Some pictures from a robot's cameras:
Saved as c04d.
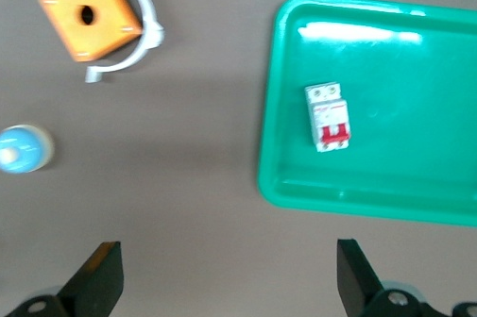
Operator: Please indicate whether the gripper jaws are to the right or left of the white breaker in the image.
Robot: left
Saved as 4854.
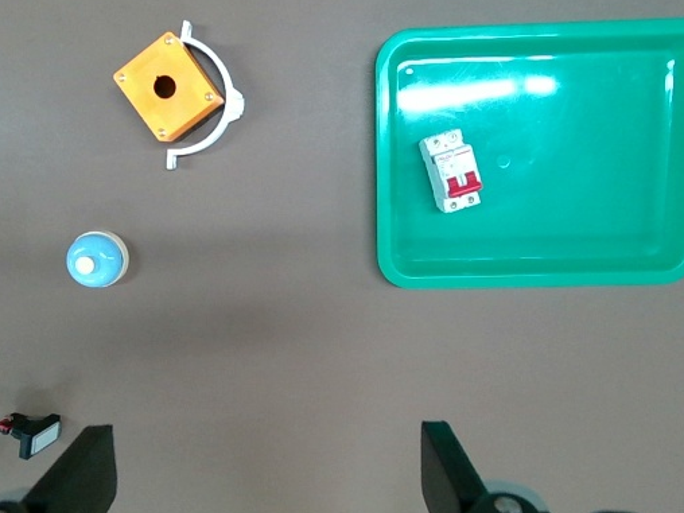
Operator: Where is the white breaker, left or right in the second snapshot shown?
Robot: right
